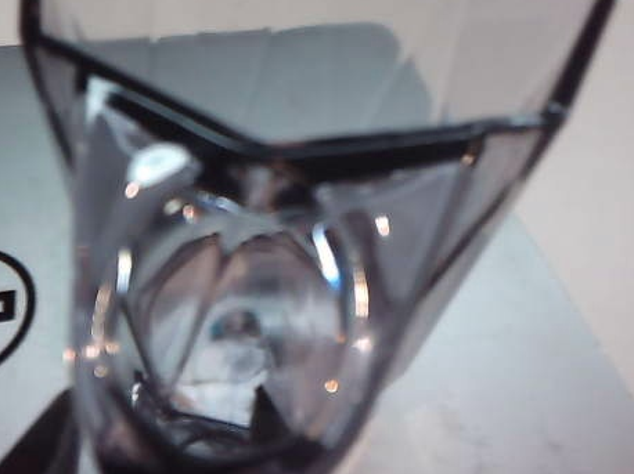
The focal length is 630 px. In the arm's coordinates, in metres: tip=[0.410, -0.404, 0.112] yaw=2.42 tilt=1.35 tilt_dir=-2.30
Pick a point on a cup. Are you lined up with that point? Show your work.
Cup: pixel (313, 102)
Spot straight below the gripper: below the image
Error right in the image ≈ 0.039 m
Error up in the image ≈ 0.134 m
Image right, in the arm's axes = (cos(yaw), sin(yaw)) = (cos(2.42), sin(2.42)) = (-0.751, 0.661)
Image up, in the arm's axes = (-sin(yaw), cos(yaw)) = (-0.661, -0.751)
Move = error right * image right + error up * image up = 0.039 * (-0.751, 0.661) + 0.134 * (-0.661, -0.751) = (-0.118, -0.075) m
New position = tip + move = (0.410, -0.404) + (-0.118, -0.075) = (0.292, -0.479) m
Length of the move = sqrt((-0.118)^2 + (-0.075)^2) = 0.140 m
Lined up (within 0.02 m)? 0.140 >= 0.02, so no
